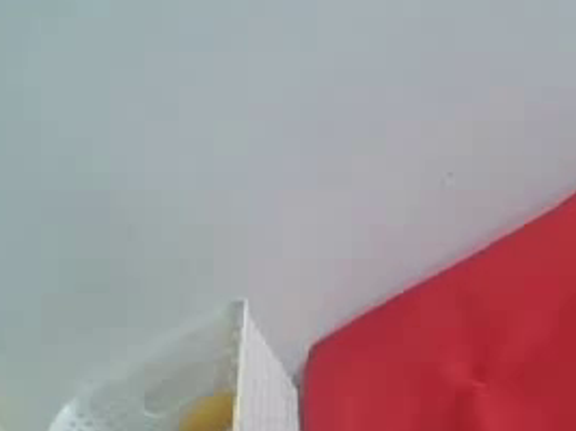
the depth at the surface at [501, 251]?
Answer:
66.4 cm or so.
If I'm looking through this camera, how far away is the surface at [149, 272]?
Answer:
Maybe 69.1 cm.
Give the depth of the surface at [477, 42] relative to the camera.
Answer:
66.1 cm.
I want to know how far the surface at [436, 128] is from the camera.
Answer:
I'd say 67.7 cm.
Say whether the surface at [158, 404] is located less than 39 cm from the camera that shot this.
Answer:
no
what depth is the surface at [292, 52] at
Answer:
About 65.5 cm from the camera.
